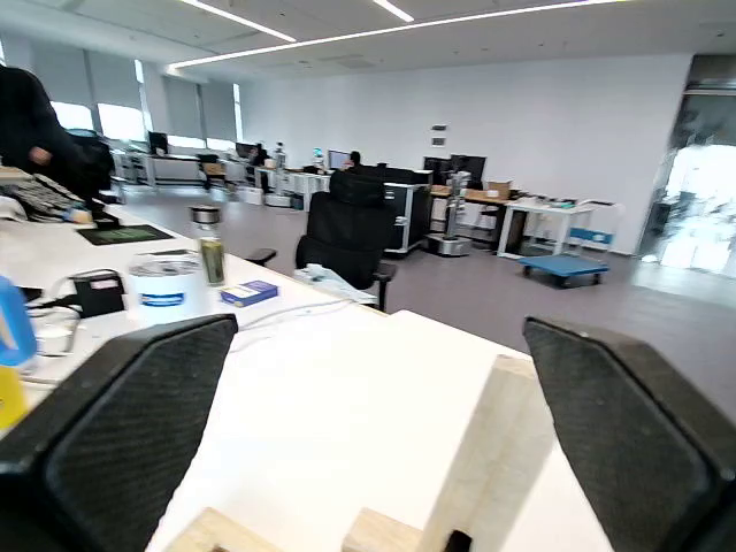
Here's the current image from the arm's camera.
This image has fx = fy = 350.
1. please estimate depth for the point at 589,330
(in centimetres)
I'd say 7.5 centimetres.
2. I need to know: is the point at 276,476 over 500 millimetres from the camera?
no
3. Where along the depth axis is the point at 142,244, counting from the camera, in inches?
Maybe 35.4 inches.
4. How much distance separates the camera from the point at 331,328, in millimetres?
Estimated at 602 millimetres.
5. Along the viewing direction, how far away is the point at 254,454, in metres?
0.349 metres from the camera.
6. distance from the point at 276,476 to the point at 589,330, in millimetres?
Close to 331 millimetres.
